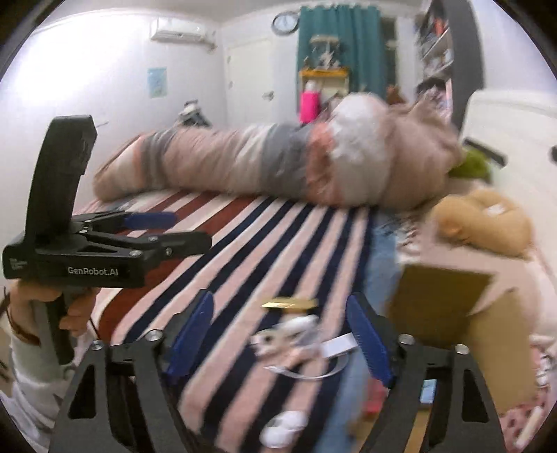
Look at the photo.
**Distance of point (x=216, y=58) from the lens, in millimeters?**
Approximately 2397 millimeters

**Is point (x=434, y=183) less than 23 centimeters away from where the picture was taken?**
Nope

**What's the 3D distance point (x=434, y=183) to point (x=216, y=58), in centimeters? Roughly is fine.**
Approximately 359 centimeters

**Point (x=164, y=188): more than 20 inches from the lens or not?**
Yep

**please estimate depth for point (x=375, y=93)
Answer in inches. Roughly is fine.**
Approximately 79 inches

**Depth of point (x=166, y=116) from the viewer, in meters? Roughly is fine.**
Approximately 2.12 meters

